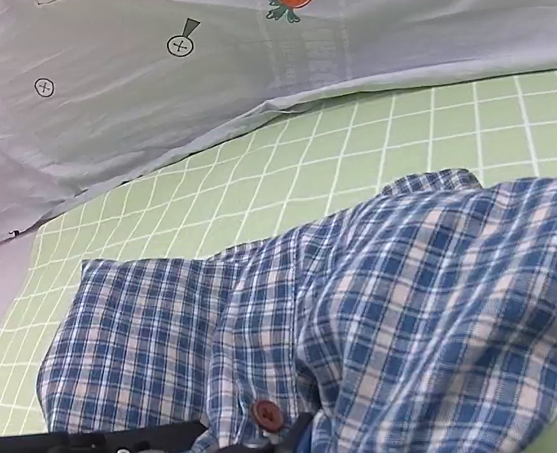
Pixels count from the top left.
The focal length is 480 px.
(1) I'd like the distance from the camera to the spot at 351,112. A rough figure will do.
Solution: It's about 45 centimeters away.
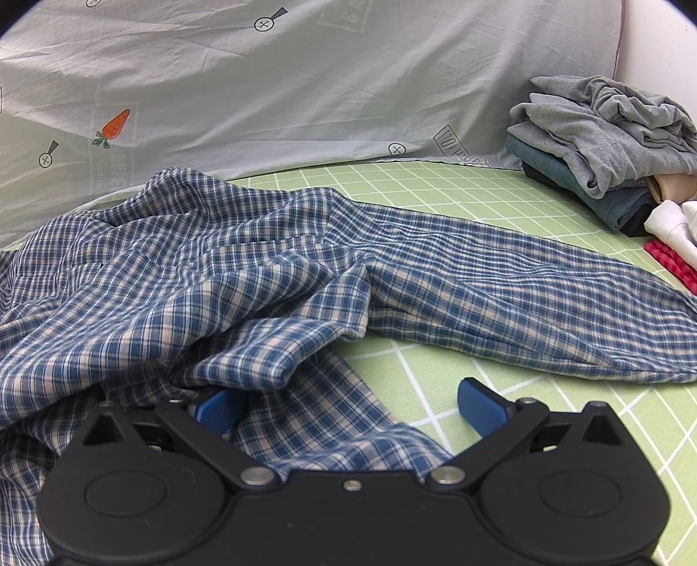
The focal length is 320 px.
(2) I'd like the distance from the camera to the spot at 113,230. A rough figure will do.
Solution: It's about 23 centimeters away.
